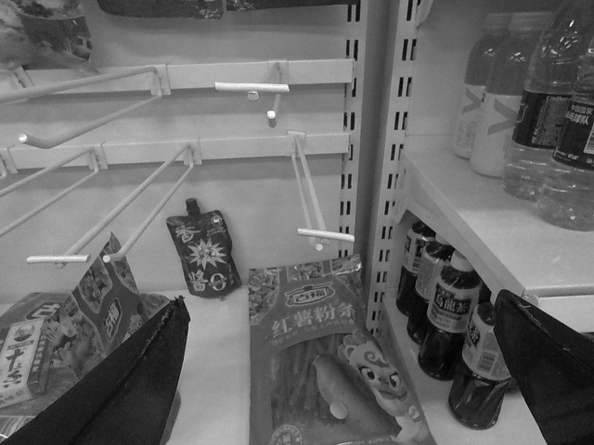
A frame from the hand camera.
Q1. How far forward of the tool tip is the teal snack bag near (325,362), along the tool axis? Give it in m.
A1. ~0.244 metres.

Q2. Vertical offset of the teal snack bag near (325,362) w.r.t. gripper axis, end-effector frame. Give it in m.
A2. Down by 0.304 metres.

